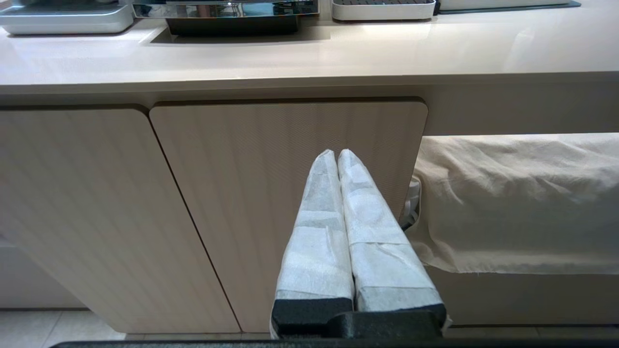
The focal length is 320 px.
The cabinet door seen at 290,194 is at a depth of 0.571 m.
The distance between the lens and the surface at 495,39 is 0.514 m.
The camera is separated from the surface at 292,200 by 0.583 m.
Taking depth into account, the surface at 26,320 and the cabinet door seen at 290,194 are 1.209 m apart.
